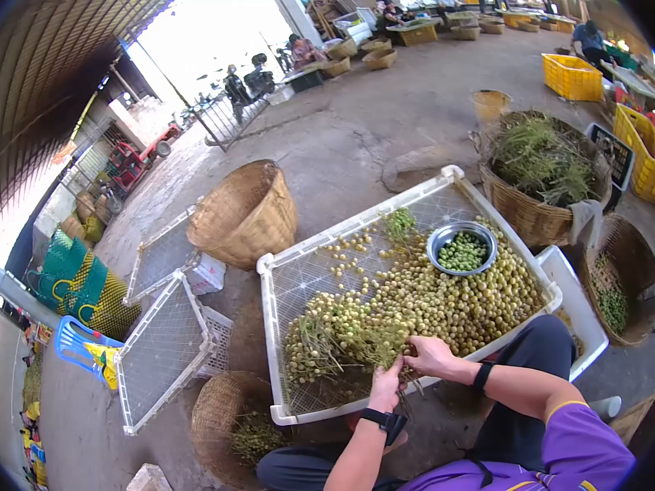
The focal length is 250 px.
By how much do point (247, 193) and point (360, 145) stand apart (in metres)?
0.922

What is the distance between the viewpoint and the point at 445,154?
1311 millimetres

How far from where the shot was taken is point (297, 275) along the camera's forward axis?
0.879 metres

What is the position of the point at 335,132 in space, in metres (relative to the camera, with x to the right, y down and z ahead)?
(0.079, -1.013, 2.109)

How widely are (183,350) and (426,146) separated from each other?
176.5 centimetres

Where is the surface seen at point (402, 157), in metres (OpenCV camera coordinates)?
(0.465, -0.534, 1.433)

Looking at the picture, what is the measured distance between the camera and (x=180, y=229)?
5.245 ft

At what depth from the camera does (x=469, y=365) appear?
0.357 metres

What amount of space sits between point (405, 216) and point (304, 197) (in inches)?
39.92

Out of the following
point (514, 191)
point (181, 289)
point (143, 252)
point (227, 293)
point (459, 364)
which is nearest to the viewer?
point (459, 364)

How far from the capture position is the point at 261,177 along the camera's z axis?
148.3 centimetres

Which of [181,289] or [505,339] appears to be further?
[181,289]

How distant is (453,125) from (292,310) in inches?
64.92

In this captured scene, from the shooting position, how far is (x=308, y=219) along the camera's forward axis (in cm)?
151.3

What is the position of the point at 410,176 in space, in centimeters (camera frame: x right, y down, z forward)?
(46.7, -38.5, 133.0)

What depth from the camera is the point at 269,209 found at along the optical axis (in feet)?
3.550

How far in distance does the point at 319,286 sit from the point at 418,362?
0.447m

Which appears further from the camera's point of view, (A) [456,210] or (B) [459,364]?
(A) [456,210]

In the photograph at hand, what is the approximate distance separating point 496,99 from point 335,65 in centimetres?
248.2

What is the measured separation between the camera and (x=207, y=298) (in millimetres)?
1530

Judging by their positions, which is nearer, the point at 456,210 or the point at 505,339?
the point at 505,339

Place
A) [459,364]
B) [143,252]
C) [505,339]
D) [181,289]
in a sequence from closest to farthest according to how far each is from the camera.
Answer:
[459,364], [505,339], [181,289], [143,252]

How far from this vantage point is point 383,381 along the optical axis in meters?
0.420
